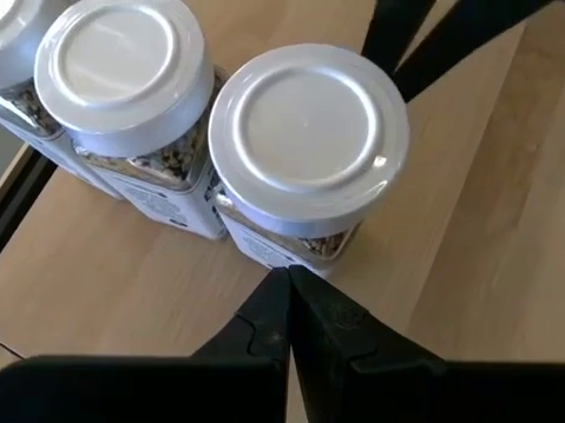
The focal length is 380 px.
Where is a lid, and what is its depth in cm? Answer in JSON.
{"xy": [310, 124], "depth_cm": 8.2}
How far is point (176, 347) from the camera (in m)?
0.174
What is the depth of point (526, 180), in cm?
22.8
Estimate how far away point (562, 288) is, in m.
0.209
